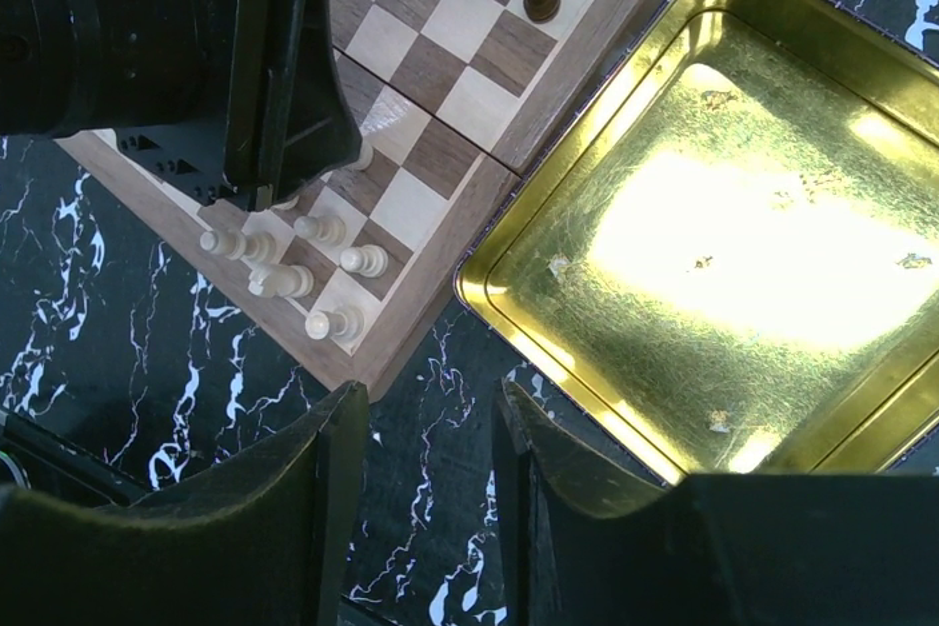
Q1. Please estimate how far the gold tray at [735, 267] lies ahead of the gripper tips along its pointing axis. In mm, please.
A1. 100

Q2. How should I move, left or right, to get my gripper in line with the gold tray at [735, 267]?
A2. right

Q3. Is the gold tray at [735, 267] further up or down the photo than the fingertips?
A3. up

